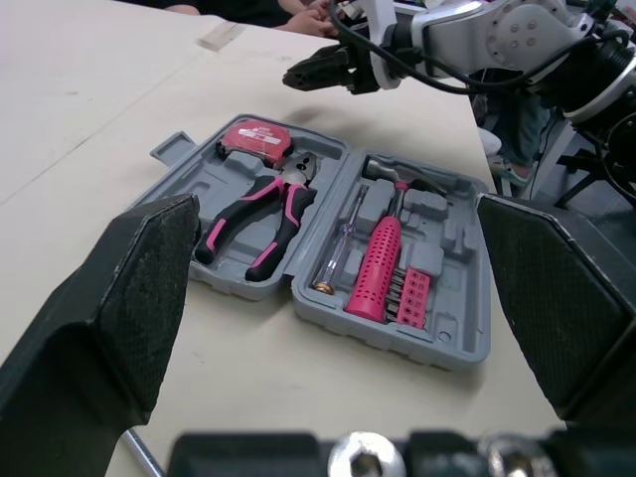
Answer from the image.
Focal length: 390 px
What depth would a depth sensor at the camera report for the spot at x=275, y=377? (Unit: meters) 0.218 meters
Need depth of the spot at x=180, y=162 from the camera. (Unit: meters) 0.315 meters
From the camera, how far is the spot at x=277, y=224? (Unit: meters) 0.292 meters
What distance is the spot at x=599, y=242 from the camera at? (Unit: meters) 0.065 meters
Looking from the camera, how much further away is the spot at x=350, y=86 than the spot at x=212, y=188? (Unit: meters) 0.064 meters
Distance from camera to the spot at x=387, y=39: does it exceed 0.2 meters? Reply YES or NO. YES
